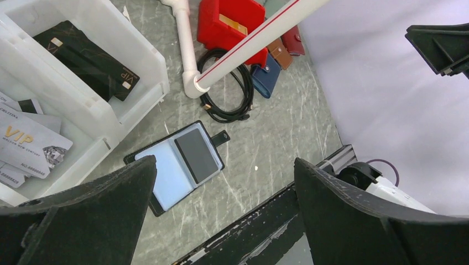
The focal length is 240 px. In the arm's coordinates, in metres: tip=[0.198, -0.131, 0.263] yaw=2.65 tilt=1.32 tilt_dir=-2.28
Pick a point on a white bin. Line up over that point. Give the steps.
White bin: pixel (98, 121)
Where the gripper would land: (114, 193)
Error right in the picture: about -0.048 m
Error up in the picture: about 0.073 m
Picture right, in the arm's axes = (cos(yaw), sin(yaw)) = (cos(2.65), sin(2.65)) = (-0.882, 0.472)
Picture up, in the arm's axes = (-sin(yaw), cos(yaw)) = (-0.472, -0.882)
Move = error right * picture right + error up * picture up = -0.048 * (-0.882, 0.472) + 0.073 * (-0.472, -0.882) = (0.008, -0.087) m
Target = tip + move = (0.198, -0.131) + (0.008, -0.087) = (0.206, -0.218) m
Distance to move = sqrt(0.008^2 + (-0.087)^2) = 0.087 m
Lined up already (within 0.02 m)? 0.087 >= 0.02, so no
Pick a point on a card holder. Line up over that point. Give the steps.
Card holder: pixel (185, 162)
Where the gripper would land: (114, 193)
Error right in the picture: about 0.098 m
Error up in the picture: about 0.058 m
Picture right, in the arm's axes = (cos(yaw), sin(yaw)) = (cos(2.65), sin(2.65)) = (-0.882, 0.472)
Picture up, in the arm's axes = (-sin(yaw), cos(yaw)) = (-0.472, -0.882)
Move = error right * picture right + error up * picture up = 0.098 * (-0.882, 0.472) + 0.058 * (-0.472, -0.882) = (-0.114, -0.005) m
Target = tip + move = (0.198, -0.131) + (-0.114, -0.005) = (0.084, -0.136) m
Distance to move = sqrt((-0.114)^2 + (-0.005)^2) = 0.114 m
Lined up already (within 0.02 m)? 0.114 >= 0.02, so no
